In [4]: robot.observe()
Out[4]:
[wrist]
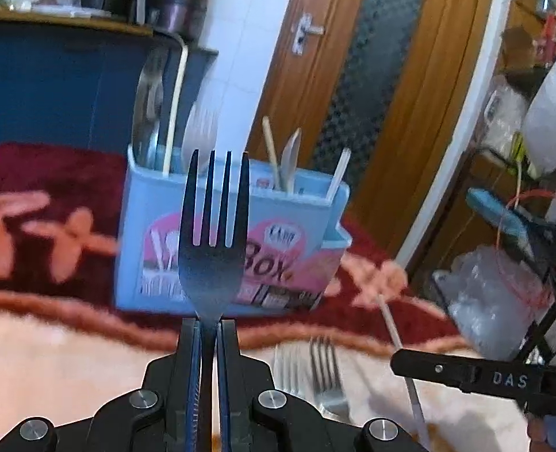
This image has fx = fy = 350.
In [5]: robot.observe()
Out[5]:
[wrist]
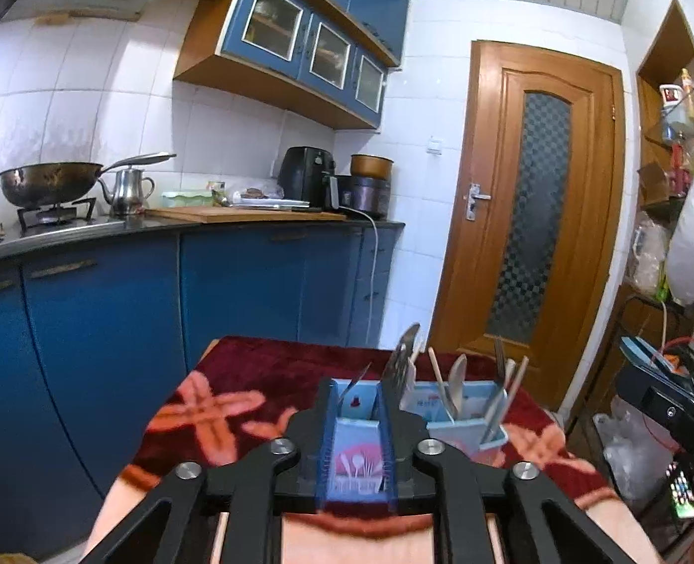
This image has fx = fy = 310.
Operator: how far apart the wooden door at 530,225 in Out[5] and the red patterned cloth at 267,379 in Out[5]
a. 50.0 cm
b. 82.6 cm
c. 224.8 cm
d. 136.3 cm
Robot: d.
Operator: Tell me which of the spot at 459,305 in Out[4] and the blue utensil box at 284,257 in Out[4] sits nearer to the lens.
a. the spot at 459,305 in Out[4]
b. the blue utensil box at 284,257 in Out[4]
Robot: b.
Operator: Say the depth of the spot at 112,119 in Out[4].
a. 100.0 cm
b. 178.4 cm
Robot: a.
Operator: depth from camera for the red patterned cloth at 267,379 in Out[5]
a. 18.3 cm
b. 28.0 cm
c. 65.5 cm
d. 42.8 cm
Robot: d.
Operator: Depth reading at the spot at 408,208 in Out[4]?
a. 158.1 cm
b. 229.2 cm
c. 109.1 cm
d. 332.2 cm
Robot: a.
